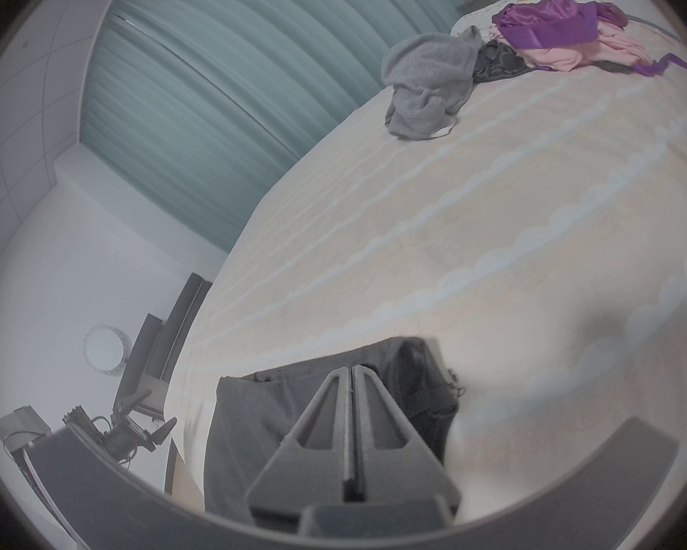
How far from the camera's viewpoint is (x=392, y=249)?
0.174 meters

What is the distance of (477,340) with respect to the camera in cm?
9.4

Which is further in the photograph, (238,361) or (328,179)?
(328,179)

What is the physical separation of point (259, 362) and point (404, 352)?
7.91 inches

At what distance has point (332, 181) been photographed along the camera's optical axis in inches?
15.40

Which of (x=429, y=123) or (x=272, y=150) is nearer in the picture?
(x=429, y=123)

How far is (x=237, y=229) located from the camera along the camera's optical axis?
207.8 centimetres

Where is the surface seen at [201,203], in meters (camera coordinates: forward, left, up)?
(1.799, 1.493, 0.728)

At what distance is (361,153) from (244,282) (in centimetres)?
39.5

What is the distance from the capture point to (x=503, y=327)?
0.288 ft

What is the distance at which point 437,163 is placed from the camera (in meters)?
0.188

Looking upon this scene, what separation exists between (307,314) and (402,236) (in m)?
0.126

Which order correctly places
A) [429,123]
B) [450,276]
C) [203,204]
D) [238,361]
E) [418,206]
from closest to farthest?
[450,276]
[418,206]
[429,123]
[238,361]
[203,204]

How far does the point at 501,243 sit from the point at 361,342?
117mm

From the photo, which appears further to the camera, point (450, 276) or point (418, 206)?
point (418, 206)

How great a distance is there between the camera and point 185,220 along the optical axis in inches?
78.31

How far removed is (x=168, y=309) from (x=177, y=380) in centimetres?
178.7

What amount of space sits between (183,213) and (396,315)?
8.738ft

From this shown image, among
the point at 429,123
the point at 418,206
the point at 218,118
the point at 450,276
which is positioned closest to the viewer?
the point at 450,276

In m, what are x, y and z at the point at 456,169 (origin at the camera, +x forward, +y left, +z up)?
(0.165, -0.108, 0.101)

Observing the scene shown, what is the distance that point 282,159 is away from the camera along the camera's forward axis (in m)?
1.430

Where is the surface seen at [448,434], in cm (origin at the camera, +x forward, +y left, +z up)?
(7.9, -5.2, -8.0)

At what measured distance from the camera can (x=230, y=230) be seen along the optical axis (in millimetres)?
2098
